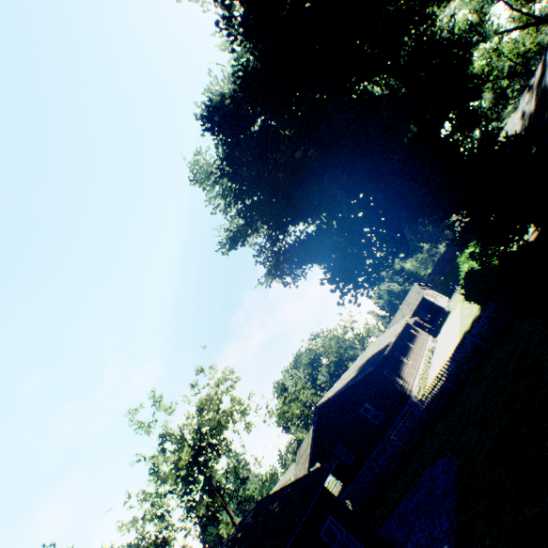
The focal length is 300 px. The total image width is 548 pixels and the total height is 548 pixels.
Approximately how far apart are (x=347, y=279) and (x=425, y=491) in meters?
17.4

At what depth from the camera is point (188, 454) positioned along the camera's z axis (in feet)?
75.4

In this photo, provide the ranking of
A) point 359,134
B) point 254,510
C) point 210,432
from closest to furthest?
point 254,510 < point 359,134 < point 210,432

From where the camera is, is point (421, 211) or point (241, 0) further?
point (421, 211)

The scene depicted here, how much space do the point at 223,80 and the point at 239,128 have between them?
4.38 meters

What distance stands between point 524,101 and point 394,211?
28116 mm

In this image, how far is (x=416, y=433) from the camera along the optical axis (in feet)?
59.8

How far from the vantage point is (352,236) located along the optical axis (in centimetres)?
2347

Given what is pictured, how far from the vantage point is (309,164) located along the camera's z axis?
22.5m

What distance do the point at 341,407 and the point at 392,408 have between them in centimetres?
425

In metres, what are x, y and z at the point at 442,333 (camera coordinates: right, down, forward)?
(22.26, 7.82, 39.91)

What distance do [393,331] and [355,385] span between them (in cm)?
1366

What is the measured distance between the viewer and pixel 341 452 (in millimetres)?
29449

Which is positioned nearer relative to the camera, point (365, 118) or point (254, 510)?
point (254, 510)

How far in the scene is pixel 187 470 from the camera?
75.1ft

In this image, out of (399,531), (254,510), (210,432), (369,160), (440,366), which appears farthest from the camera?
(210,432)

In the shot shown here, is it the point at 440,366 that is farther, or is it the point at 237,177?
the point at 440,366

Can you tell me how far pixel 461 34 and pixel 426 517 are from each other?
34559 millimetres

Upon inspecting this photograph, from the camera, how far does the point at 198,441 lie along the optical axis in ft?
95.2

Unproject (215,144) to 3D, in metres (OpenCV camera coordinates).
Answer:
(-4.88, -10.85, 25.22)

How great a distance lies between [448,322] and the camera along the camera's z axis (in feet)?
131

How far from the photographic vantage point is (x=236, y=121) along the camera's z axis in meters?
21.3

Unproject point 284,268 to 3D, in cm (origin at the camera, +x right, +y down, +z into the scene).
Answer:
(111, -62, 3236)
